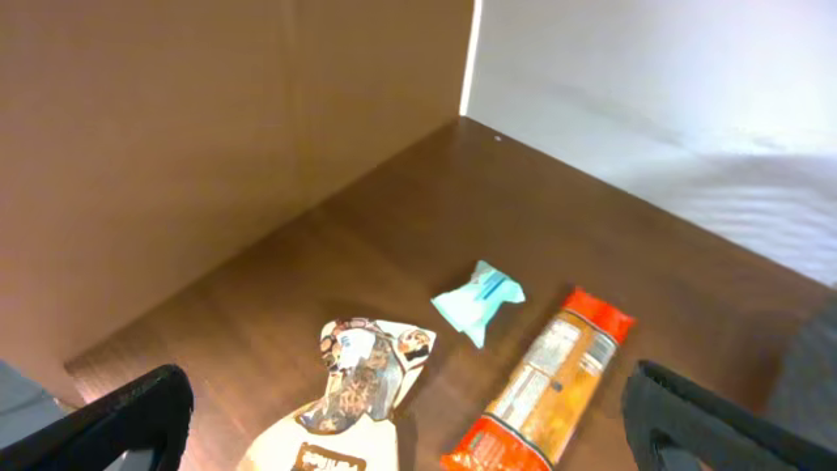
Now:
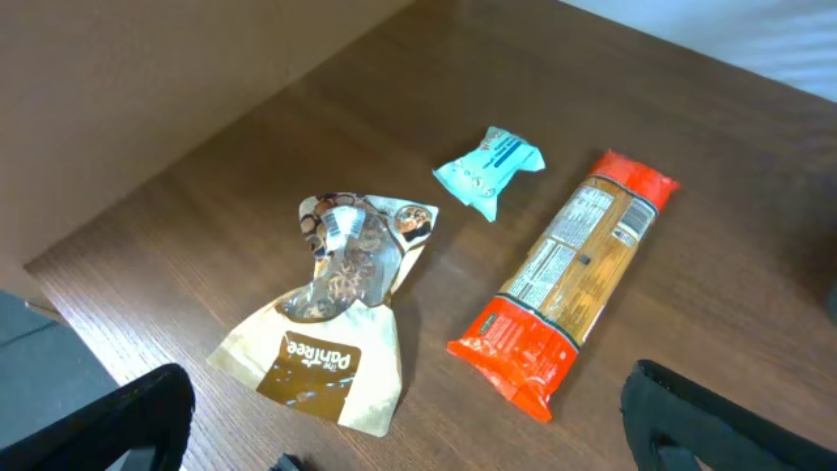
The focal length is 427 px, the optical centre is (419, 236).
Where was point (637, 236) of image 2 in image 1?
[600, 366]
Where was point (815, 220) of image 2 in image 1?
[746, 357]
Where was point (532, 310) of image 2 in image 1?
[513, 431]
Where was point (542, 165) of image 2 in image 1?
[522, 298]
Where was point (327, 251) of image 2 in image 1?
[340, 368]
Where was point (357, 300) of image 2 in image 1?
[364, 414]
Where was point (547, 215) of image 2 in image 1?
[526, 341]
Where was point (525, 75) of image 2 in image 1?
[509, 213]
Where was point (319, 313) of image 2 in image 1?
[333, 426]
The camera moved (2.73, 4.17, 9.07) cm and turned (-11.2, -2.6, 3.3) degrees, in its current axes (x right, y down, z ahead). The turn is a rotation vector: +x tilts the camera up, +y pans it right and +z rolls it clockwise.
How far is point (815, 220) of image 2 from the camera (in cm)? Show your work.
In image 1: (746, 357)
Lens distortion: small
Corrected for the turn = (746, 357) rotated by (11.2, 2.6, -3.3) degrees = (771, 254)
Disparity in x = 771 - 815 = -44 px
Pixels from centre = 771 - 419 = 352 px
Depth = (focal length * move right - pixels from centre * move ahead) / disparity = (427 * 2.73 - 352 * 9.07) / (-44) = (1165.71 - 3192.64) / (-44) = -2026.93 / (-44) = 46.1 cm
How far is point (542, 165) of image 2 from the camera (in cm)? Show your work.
In image 1: (522, 298)
Lens distortion: small
Corrected for the turn = (522, 298) rotated by (11.2, 2.6, -3.3) degrees = (543, 208)
Disparity in y = 208 - 165 = 43 px
Pixels from centre = 208 - 236 = -28 px
Depth = (focal length * move down - pixels from centre * move ahead) / disparity = (427 * 4.17 - (-28) * 9.07) / 43 = (1780.59 - (-253.96)) / 43 = 2034.55 / 43 = 47.3 cm
